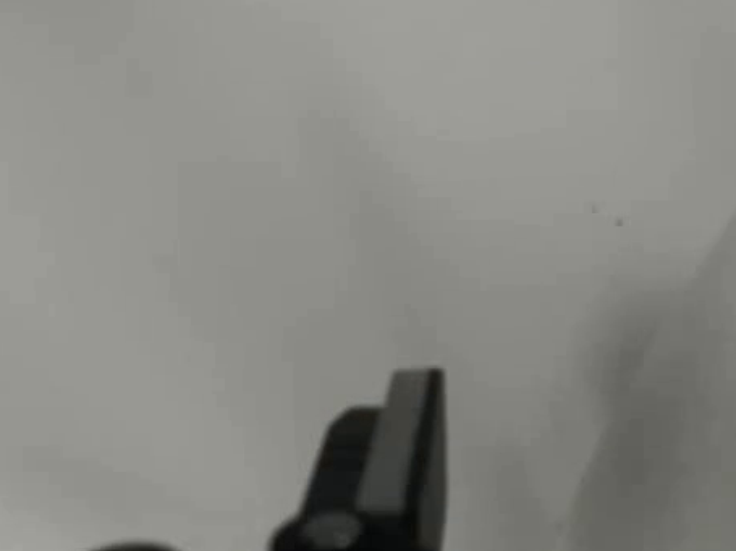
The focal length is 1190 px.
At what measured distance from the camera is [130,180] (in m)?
0.203

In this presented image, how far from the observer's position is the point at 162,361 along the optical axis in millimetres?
204

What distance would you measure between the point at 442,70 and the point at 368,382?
54mm

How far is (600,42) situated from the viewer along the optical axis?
19.6 cm

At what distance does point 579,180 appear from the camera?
0.646 feet

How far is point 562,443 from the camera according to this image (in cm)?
19.9

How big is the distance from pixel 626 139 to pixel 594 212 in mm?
13

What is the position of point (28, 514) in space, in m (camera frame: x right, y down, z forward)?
(-0.055, 0.040, 0.206)

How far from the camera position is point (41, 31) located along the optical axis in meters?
0.203

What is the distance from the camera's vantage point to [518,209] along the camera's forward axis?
198mm

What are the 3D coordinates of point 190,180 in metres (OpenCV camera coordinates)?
(-0.029, -0.016, 0.202)

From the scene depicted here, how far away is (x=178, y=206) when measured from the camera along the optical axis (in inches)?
7.97

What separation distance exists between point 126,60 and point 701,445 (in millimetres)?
115

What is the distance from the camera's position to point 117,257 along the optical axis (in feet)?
0.668

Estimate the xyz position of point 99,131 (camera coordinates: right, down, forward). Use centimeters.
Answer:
(-4.3, -2.4, 20.3)

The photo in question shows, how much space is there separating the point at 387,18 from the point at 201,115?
3.5 centimetres

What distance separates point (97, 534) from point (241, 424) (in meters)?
0.030

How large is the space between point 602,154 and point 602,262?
1.8 cm
